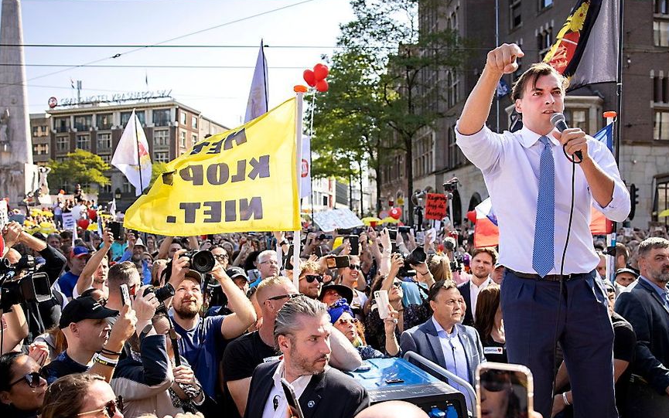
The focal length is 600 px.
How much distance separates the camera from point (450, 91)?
39915mm

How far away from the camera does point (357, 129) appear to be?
30.2 m

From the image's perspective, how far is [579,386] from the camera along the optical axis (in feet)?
9.05

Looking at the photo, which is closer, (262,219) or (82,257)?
(262,219)

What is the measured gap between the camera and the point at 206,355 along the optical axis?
14.6 feet

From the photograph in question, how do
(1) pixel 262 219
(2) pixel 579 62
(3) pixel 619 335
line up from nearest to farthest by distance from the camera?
1. (3) pixel 619 335
2. (1) pixel 262 219
3. (2) pixel 579 62

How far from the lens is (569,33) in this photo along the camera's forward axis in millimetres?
7205

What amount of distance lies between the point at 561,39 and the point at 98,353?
6.23m

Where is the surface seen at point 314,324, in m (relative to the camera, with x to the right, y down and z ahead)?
(-0.11, 0.61, 3.16)

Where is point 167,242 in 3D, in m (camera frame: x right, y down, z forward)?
(-2.36, 0.48, 8.54)

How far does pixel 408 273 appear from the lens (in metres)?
8.71

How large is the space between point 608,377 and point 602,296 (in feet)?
1.20

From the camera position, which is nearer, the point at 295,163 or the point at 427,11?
the point at 295,163

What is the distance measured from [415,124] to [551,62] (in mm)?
23108

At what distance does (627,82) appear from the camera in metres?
26.1

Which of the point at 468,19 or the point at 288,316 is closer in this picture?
the point at 288,316

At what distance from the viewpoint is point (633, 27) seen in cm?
2585

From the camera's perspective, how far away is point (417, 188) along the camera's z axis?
49854mm

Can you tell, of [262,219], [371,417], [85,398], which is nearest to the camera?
[371,417]

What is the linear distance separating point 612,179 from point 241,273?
457cm

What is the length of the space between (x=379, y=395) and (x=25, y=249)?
9.41 metres

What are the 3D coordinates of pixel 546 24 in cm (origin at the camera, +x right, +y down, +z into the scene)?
(1035, -903, 2929)

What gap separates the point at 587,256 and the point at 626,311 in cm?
224
